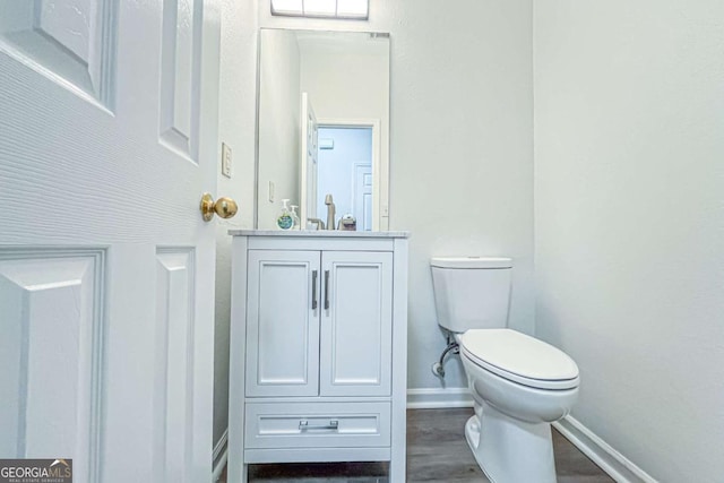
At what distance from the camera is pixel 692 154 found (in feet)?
3.19

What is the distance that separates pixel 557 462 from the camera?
50.7 inches

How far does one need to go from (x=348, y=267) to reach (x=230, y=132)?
73 centimetres

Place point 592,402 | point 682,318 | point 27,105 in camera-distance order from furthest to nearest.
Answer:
1. point 592,402
2. point 682,318
3. point 27,105

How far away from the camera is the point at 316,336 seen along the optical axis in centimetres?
112

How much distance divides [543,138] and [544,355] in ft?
3.80

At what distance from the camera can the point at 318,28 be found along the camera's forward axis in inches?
66.9

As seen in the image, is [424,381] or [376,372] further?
[424,381]

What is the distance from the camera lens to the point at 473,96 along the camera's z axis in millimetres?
1754

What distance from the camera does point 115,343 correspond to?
408 millimetres

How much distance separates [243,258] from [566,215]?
57.2 inches

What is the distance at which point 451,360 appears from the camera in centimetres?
172

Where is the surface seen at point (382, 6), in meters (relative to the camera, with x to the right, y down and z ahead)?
(0.11, -1.24, 1.71)

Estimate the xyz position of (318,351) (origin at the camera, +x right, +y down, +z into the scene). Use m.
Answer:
(-0.15, 0.38, 1.12)

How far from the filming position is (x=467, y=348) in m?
1.21

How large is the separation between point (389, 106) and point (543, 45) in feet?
2.84

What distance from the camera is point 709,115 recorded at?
931 mm

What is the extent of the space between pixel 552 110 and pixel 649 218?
0.79 m

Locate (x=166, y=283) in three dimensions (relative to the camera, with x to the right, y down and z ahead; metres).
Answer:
(-0.32, 0.07, 0.53)

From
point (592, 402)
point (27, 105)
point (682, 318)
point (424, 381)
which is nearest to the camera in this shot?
point (27, 105)

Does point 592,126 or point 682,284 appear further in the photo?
point 592,126

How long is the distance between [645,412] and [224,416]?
1518mm

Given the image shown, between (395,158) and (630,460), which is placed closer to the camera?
(630,460)
